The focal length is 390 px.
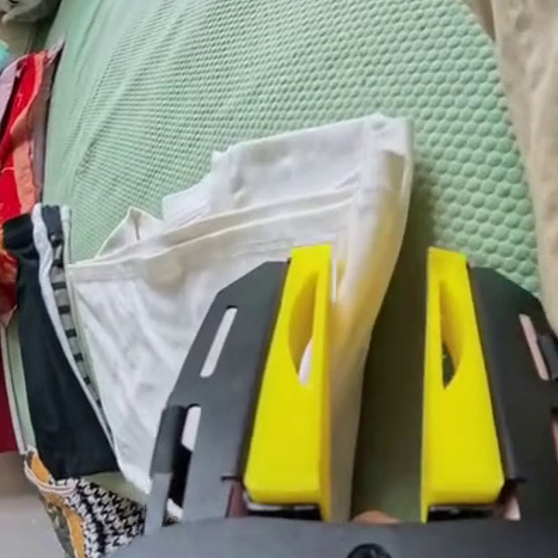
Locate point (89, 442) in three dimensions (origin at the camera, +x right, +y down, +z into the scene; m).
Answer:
(-0.309, 0.249, 0.572)

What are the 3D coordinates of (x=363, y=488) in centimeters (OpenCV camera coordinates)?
(4.5, 12.6, 21.5)

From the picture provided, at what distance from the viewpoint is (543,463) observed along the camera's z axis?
0.05 metres

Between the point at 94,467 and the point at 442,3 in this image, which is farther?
the point at 94,467

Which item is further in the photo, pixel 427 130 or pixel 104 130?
pixel 104 130

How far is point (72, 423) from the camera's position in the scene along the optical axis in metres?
0.59

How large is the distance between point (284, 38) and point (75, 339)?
51.7 cm

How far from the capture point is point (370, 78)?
20.5 cm

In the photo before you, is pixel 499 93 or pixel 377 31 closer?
pixel 499 93

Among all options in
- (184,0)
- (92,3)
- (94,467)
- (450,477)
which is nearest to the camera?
(450,477)

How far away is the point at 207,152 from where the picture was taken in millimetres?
320

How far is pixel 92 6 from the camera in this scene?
75.1cm

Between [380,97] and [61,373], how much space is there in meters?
0.60

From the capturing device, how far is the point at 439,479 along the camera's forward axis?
58 millimetres

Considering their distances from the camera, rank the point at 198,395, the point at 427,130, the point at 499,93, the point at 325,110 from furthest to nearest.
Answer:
the point at 325,110 → the point at 427,130 → the point at 499,93 → the point at 198,395

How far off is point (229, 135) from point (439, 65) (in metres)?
0.17

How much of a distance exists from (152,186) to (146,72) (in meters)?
0.15

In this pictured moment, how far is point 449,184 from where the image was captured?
0.17 meters

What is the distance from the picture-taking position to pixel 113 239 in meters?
0.46

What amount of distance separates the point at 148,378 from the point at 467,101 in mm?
385

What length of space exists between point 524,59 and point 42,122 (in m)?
1.11

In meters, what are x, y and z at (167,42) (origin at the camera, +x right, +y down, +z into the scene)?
(-0.138, -0.257, 0.397)

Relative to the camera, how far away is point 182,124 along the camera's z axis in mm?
357
